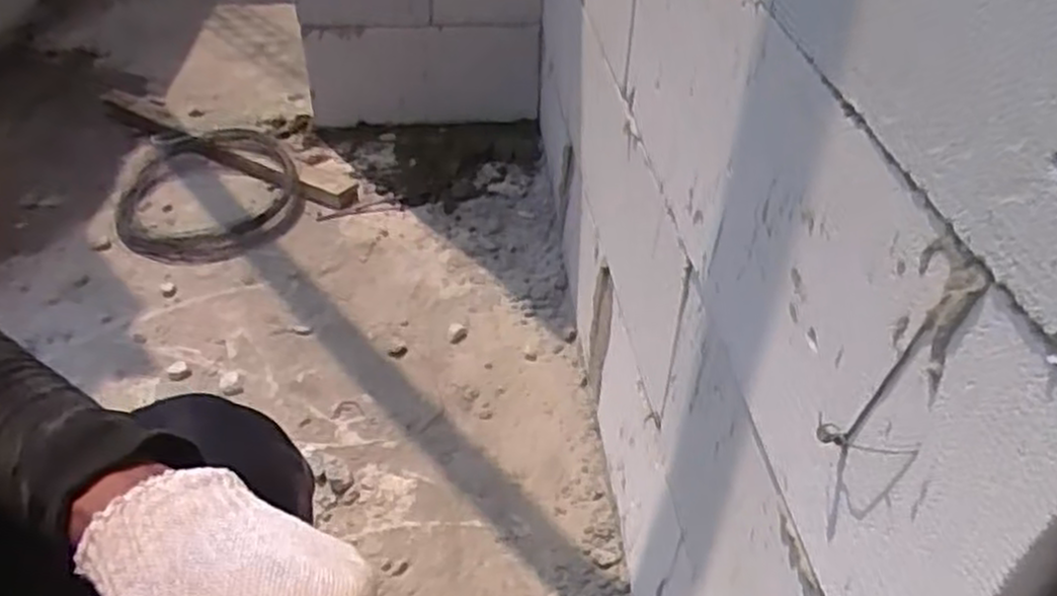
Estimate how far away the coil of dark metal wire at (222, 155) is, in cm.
137.3
